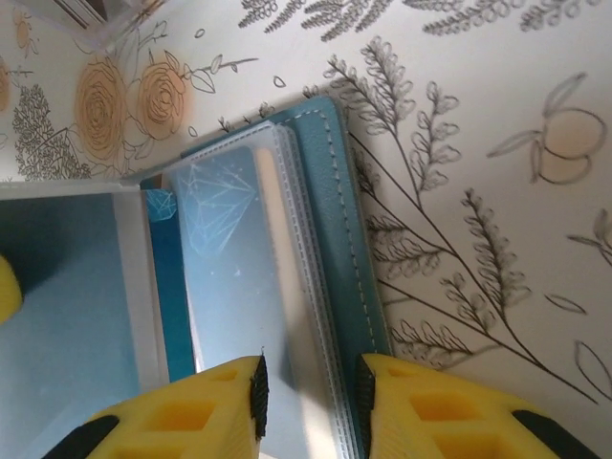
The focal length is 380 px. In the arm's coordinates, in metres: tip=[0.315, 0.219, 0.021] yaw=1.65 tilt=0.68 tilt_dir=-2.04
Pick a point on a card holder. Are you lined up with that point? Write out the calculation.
Card holder: at (336, 210)
Going straight down, the gripper lands at: (313, 371)
Error right in the picture ≈ 0.004 m
Error up in the picture ≈ 0.040 m
Picture right, in the arm's axes = (cos(yaw), sin(yaw)) = (cos(1.65), sin(1.65)) = (-0.079, 0.997)
Picture up, in the arm's axes = (-sin(yaw), cos(yaw)) = (-0.997, -0.079)
Move = error right × picture right + error up × picture up = 0.004 × (-0.079, 0.997) + 0.040 × (-0.997, -0.079) = (-0.040, 0.001) m
New position = tip + move = (0.315, 0.219) + (-0.040, 0.001) = (0.275, 0.220) m
Length of the move = √((-0.040)² + 0.001²) = 0.040 m
Lined up (within 0.02 m)? 0.040 ≥ 0.02, so no
